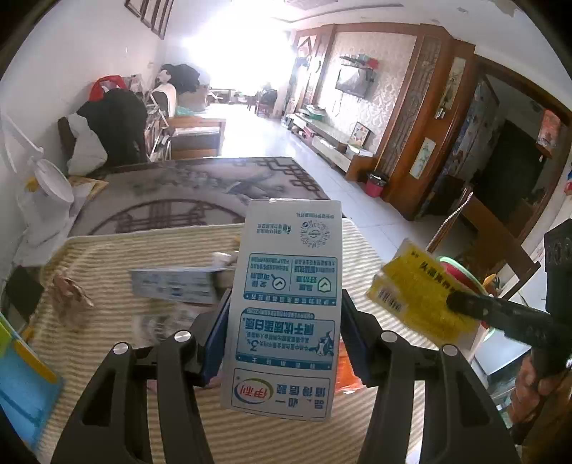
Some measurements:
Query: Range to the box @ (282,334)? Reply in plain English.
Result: The box @ (282,334) has a depth from the camera of 8.8 cm.
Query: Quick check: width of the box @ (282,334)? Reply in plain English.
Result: Measured across, the box @ (282,334) comes to 4.9 cm.
